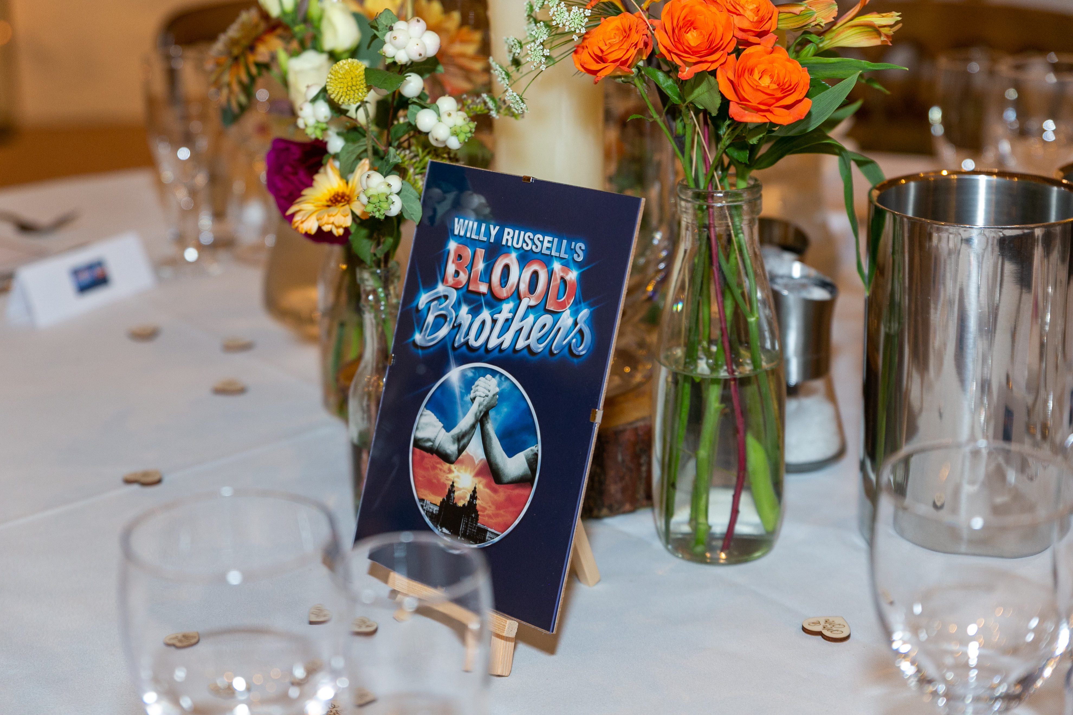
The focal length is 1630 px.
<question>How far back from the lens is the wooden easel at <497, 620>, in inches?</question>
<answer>30.1in</answer>
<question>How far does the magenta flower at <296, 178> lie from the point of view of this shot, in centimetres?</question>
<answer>86.7cm</answer>
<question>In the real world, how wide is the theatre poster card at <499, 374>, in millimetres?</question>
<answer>101mm</answer>
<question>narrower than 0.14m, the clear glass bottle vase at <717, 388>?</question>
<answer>yes</answer>
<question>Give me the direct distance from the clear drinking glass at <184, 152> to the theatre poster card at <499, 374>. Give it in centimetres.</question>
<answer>59.8cm</answer>
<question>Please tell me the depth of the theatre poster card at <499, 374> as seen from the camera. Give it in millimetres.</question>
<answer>783mm</answer>
